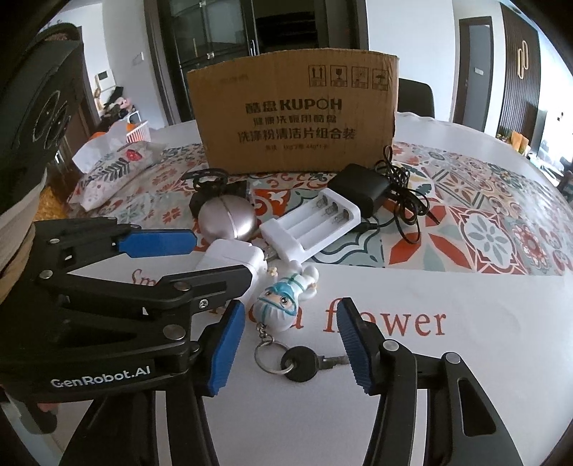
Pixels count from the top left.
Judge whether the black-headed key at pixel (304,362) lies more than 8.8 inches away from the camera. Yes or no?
no
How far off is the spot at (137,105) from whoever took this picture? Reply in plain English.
The spot at (137,105) sits about 51.0 inches away.
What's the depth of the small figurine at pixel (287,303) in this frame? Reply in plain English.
Its depth is about 4.9 inches.
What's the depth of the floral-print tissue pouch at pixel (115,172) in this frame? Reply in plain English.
Close to 11.6 inches.
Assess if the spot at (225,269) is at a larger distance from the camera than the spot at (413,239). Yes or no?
no
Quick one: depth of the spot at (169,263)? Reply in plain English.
Estimated at 7.2 inches.
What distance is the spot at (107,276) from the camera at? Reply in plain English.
7.0 inches, roughly.
